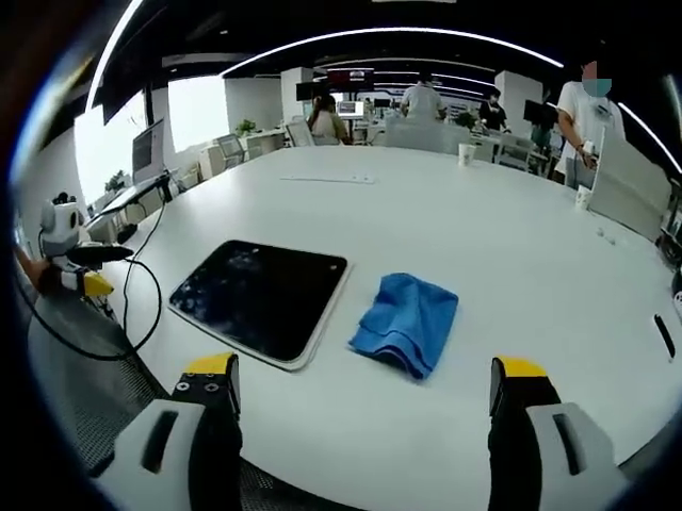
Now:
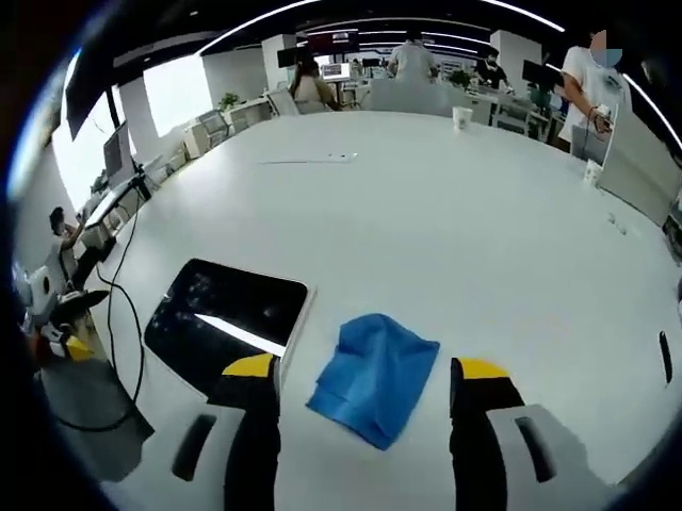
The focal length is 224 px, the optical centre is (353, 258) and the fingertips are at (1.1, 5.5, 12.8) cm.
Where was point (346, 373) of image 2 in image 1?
[385, 315]
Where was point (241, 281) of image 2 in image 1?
[281, 257]
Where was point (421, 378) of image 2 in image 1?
[448, 320]
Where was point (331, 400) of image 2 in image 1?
[374, 337]
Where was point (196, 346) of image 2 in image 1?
[234, 302]
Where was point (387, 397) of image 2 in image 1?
[423, 332]
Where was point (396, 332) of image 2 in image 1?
[424, 288]
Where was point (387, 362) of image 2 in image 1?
[420, 307]
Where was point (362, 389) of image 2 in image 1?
[404, 322]
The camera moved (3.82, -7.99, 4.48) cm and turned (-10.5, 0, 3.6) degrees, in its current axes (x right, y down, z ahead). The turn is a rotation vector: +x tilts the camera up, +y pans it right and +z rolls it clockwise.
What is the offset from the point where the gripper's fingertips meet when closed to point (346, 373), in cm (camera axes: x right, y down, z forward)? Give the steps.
Same point in image 1: (385, 315)
Lens distortion: too large to triangulate
Depth by eye ≈ 16.6 cm
Right of the camera ≈ -0.6 cm
Down from the camera ≈ 9.4 cm
Offset = (right, down, depth) − fingertips = (-0.6, 9.4, 16.6) − (1.1, 5.5, 12.8) = (-1.7, 3.9, 3.8) cm
Is that point where the fingertips would close? no
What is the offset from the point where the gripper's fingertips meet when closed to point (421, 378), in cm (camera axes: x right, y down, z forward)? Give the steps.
Same point in image 1: (448, 320)
Lens distortion: too large to triangulate
Depth by eye ≈ 15.9 cm
Right of the camera ≈ 5.5 cm
Down from the camera ≈ 9.8 cm
Offset = (right, down, depth) − fingertips = (5.5, 9.8, 15.9) − (1.1, 5.5, 12.8) = (4.4, 4.3, 3.1) cm
Is that point where the fingertips would close? no
